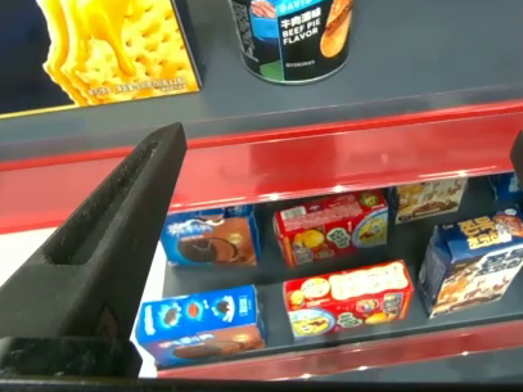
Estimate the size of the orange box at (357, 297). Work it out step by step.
Actual size ≈ 14.3 cm
Edges: (288, 310), (413, 287)
Size in pixels = √((413 - 288)² + (310 - 287)²) = 127 px
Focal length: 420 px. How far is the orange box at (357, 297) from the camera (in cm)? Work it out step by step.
Depth = focal length · actual size / size in pixels = 420 · 14.3 / 127 = 47.3 cm
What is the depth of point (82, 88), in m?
0.217
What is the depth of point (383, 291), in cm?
47.1
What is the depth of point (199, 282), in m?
0.565
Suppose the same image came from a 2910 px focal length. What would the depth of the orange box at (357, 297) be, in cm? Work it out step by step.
Depth = focal length · actual size / size in pixels = 2910 · 14.3 / 127 = 327.7 cm
